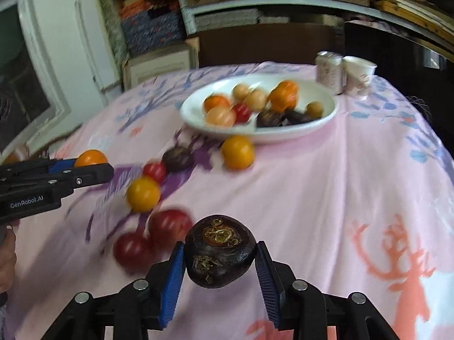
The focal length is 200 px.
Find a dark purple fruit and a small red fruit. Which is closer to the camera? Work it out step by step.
Dark purple fruit: pixel (220, 252), depth ~ 10.6 cm
Small red fruit: pixel (154, 171), depth ~ 22.6 cm
Depths: 10.6 < 22.6
Closer: dark purple fruit
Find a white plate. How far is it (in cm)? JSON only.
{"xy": [290, 132], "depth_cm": 21.7}
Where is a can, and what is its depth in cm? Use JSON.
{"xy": [329, 68], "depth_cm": 31.4}
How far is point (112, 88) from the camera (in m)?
1.261
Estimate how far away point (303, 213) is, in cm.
18.0
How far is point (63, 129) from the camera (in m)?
1.000
